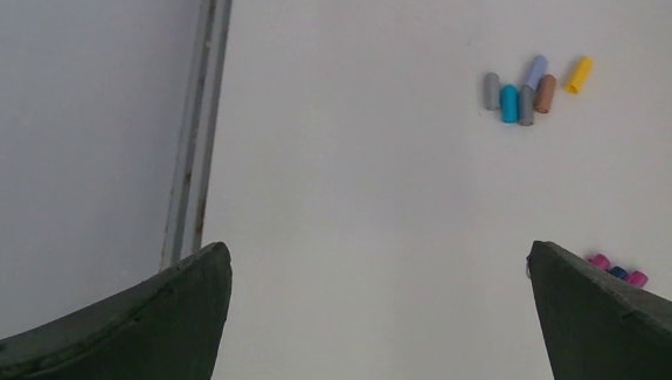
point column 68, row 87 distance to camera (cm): 40
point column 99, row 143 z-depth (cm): 42
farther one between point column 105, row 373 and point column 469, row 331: point column 469, row 331
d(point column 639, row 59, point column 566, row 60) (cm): 6
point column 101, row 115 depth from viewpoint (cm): 43
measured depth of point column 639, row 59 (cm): 38
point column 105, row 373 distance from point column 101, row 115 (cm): 38
